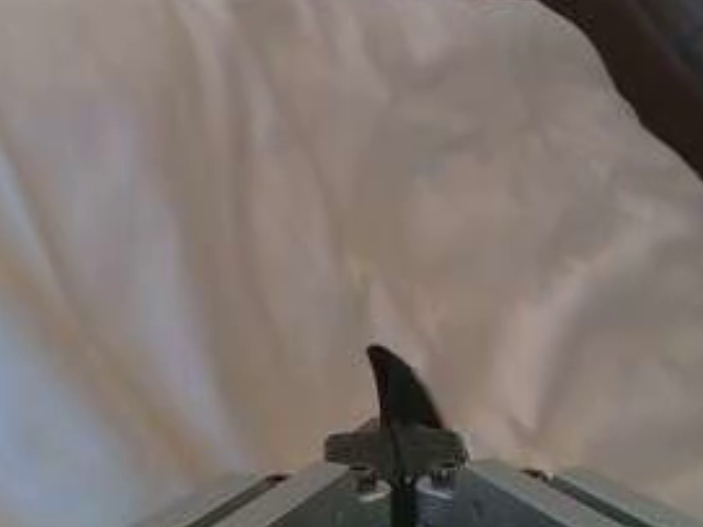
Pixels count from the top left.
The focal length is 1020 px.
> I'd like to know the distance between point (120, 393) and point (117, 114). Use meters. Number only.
0.094
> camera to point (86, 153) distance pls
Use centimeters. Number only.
30.4
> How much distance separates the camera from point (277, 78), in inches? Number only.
19.0
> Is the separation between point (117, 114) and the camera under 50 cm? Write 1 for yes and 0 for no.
1
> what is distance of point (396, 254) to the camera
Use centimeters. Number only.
51.8
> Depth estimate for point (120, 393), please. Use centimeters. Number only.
28.1
